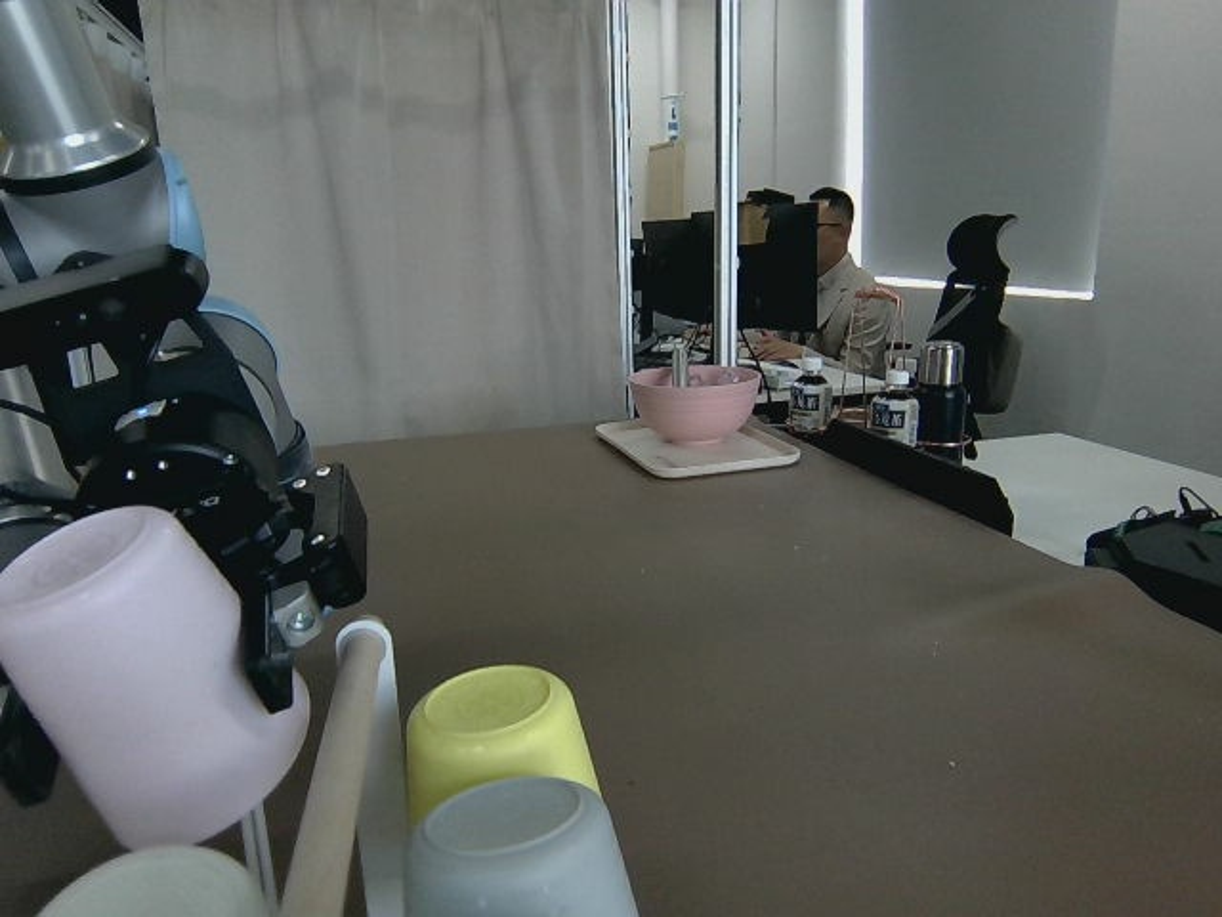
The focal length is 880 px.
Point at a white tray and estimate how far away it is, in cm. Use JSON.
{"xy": [753, 447], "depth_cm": 126.1}
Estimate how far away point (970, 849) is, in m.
0.454
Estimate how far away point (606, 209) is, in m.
2.001
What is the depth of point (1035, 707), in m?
0.584
